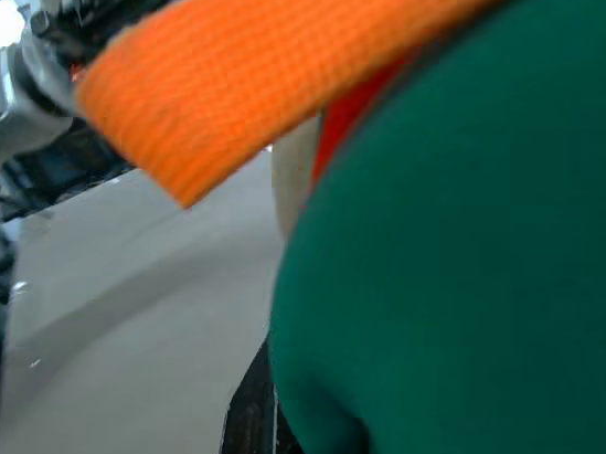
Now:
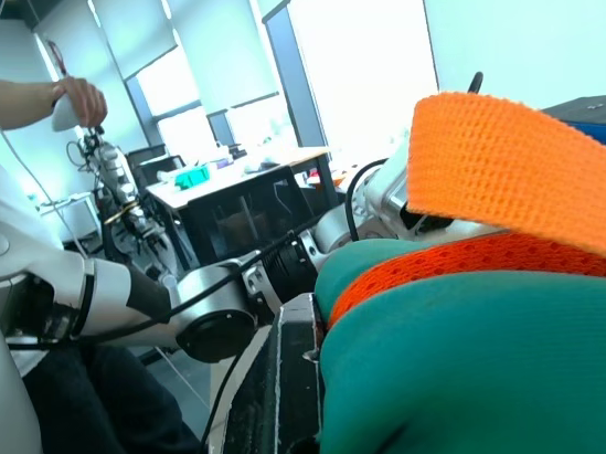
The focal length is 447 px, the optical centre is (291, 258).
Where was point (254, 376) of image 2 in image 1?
on the gripper
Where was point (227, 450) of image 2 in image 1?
on the gripper
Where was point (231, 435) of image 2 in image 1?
on the gripper
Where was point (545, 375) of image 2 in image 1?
on the gripper
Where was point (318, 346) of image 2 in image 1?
on the gripper
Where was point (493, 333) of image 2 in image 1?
on the gripper
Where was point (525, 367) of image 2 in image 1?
on the gripper
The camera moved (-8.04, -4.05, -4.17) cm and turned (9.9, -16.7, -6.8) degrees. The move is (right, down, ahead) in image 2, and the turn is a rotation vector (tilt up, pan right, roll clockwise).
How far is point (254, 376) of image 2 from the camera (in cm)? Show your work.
Match in image 1: it moves with the camera, so can't triangulate
Estimated depth ~ 7.3 cm
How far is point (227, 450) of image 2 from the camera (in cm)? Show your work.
Match in image 1: it moves with the camera, so can't triangulate
Estimated depth ~ 6.3 cm
